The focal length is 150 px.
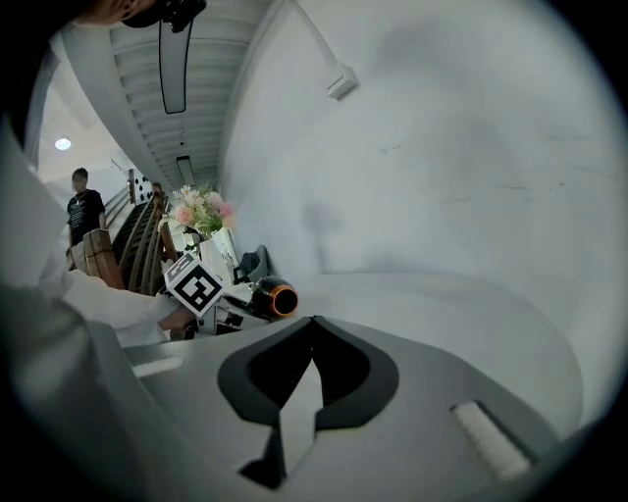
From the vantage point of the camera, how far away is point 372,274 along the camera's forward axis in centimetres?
41.1

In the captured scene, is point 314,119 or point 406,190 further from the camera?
point 314,119

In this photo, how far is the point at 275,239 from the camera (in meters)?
1.079

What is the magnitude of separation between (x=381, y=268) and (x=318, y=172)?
0.412 metres

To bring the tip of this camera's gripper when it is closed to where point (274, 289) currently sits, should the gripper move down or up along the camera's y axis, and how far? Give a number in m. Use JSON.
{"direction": "down", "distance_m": 0.026}

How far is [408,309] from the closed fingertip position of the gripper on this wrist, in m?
0.214

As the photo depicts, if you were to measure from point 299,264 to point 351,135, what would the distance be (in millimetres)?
700

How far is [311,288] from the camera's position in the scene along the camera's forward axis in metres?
0.427

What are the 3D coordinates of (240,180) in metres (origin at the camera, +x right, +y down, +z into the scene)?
(-0.767, -0.698, 1.371)

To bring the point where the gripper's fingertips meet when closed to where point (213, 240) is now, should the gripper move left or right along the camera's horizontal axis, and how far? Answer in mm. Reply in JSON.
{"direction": "left", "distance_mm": 337}

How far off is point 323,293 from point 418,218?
305 millimetres

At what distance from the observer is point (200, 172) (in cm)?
255.9

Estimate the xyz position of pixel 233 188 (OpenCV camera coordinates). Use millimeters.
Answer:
(-1087, -791, 1753)

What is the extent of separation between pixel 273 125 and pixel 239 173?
0.885 m

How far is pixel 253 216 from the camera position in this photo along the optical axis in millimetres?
1338

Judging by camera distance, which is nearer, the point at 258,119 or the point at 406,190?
the point at 406,190

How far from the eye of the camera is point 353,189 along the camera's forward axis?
1.433ft

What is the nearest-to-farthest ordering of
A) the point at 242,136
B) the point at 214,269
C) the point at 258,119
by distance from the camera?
the point at 214,269, the point at 258,119, the point at 242,136

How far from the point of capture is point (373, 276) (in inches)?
15.34

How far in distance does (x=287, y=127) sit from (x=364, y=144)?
437mm

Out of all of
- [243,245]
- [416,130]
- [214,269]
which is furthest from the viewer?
[243,245]

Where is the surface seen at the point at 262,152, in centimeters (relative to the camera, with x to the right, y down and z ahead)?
(-33.5, -61.4, 82.7)

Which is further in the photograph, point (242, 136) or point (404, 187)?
point (242, 136)

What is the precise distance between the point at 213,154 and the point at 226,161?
3.084 feet

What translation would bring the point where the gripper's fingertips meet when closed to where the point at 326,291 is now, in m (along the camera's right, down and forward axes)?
(0.037, 0.062, 0.272)

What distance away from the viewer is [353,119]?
0.342 m

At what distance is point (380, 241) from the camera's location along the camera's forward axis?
16.72 inches
